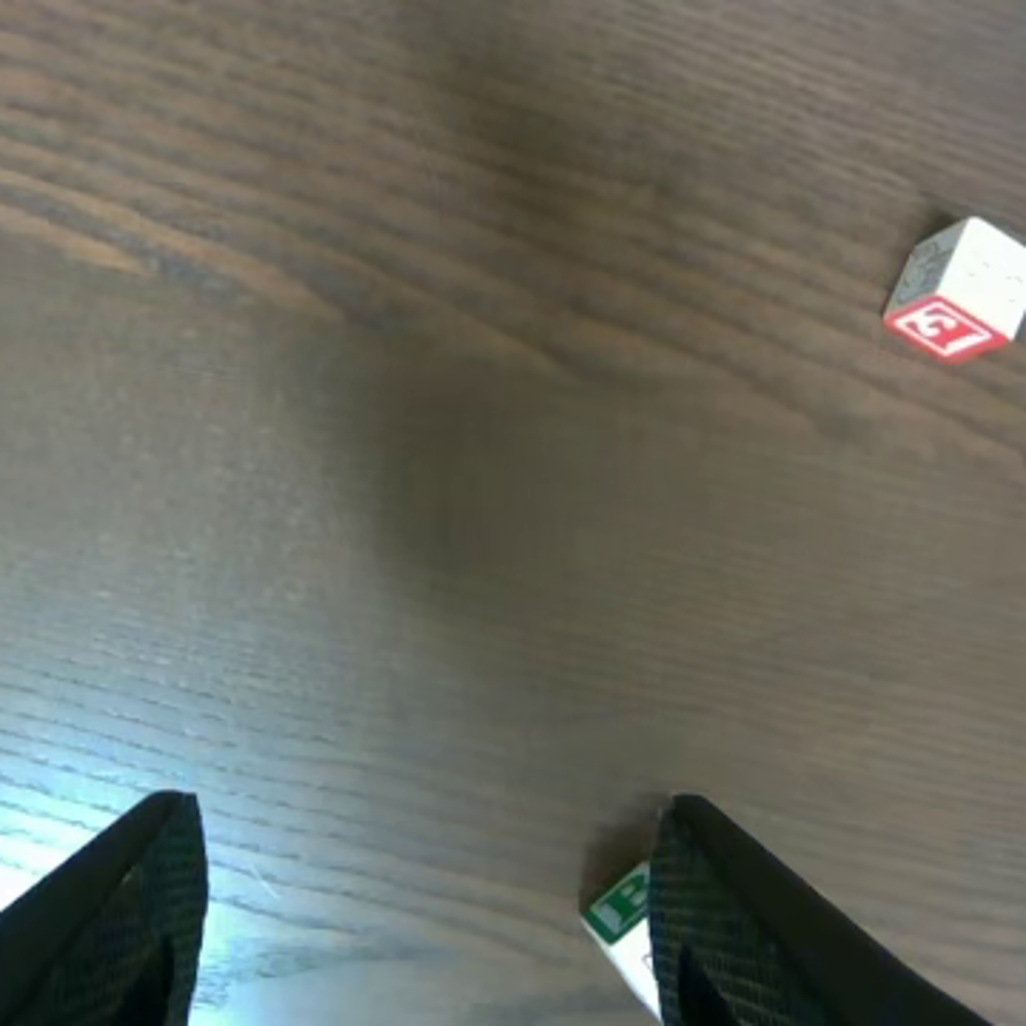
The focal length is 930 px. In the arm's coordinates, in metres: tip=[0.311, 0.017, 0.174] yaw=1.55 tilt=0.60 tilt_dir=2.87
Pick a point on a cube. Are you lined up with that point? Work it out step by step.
Cube: at (619, 910)
Spot straight below the gripper: (314, 701)
Offset right in the picture ≈ 0.087 m
Offset up in the picture ≈ -0.058 m
Picture right, in the arm's axes = (cos(yaw), sin(yaw)) = (cos(1.55), sin(1.55)) = (0.021, 1.000)
Picture up, in the arm's axes = (-sin(yaw), cos(yaw)) = (-1.000, 0.021)
Move = offset right × picture right + offset up × picture up = 0.087 × (0.021, 1.000) + (-0.058) × (-1.000, 0.021) = (0.060, 0.086) m
Target = tip + move = (0.311, 0.017) + (0.060, 0.086) = (0.371, 0.103) m
Distance to move = √(0.060² + 0.086²) = 0.105 m
Lined up (within 0.02 m)? 0.105 ≥ 0.02, so no
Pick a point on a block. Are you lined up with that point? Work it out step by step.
Block: at (973, 272)
Spot straight below the gripper: (314, 701)
Offset right in the picture ≈ 0.200 m
Offset up in the picture ≈ 0.133 m
Picture right, in the arm's axes = (cos(yaw), sin(yaw)) = (cos(1.55), sin(1.55)) = (0.021, 1.000)
Picture up, in the arm's axes = (-sin(yaw), cos(yaw)) = (-1.000, 0.021)
Move = offset right × picture right + offset up × picture up = 0.200 × (0.021, 1.000) + 0.133 × (-1.000, 0.021) = (-0.129, 0.203) m
Target = tip + move = (0.311, 0.017) + (-0.129, 0.203) = (0.182, 0.220) m
Distance to move = √((-0.129)² + 0.203²) = 0.241 m
Lined up (within 0.02 m)? 0.241 ≥ 0.02, so no
